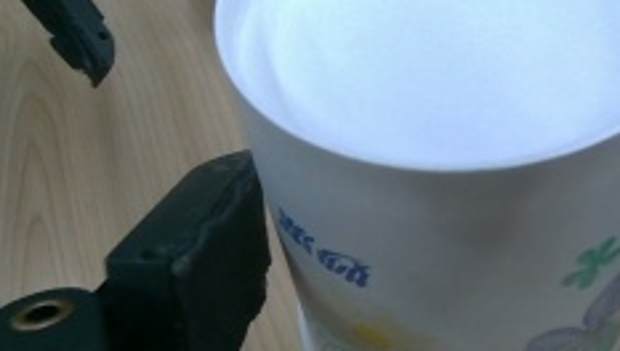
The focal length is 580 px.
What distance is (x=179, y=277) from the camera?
2.71 inches

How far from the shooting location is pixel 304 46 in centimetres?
6.8

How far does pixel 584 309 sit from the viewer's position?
0.224ft

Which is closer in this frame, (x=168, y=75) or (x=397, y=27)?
(x=397, y=27)

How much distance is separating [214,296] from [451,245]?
0.033 m

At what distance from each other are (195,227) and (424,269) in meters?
0.030

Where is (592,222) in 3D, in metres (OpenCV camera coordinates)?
(0.030, 0.005, 0.057)

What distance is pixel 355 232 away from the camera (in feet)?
0.203

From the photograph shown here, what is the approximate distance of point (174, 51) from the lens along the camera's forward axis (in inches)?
13.60

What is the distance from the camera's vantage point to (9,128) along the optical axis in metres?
0.335

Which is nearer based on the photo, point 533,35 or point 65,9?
point 533,35

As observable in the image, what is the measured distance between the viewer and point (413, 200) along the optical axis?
5.5 centimetres

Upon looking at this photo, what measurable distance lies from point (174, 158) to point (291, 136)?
0.249 metres

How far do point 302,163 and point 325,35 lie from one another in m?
0.017

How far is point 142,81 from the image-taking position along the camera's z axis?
1.105 ft

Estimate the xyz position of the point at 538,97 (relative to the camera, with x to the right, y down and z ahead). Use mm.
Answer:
(24, -8, 57)

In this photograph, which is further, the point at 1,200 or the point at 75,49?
the point at 1,200

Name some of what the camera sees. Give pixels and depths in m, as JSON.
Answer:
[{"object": "flower-printed top cup", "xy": [456, 168], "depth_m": 0.051}]
